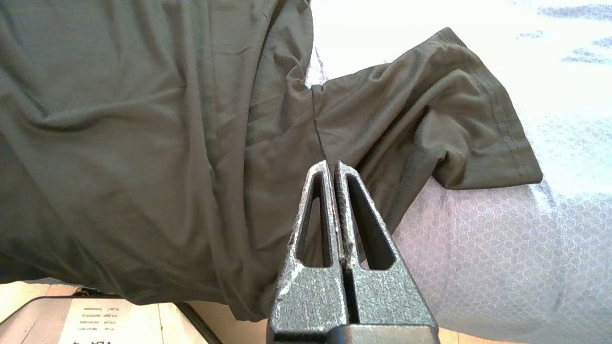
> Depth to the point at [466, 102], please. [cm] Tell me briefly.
The depth is 26.0 centimeters.
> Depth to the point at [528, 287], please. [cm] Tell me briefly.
The depth is 24.5 centimeters.
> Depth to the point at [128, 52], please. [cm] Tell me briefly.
The depth is 28.9 centimeters.
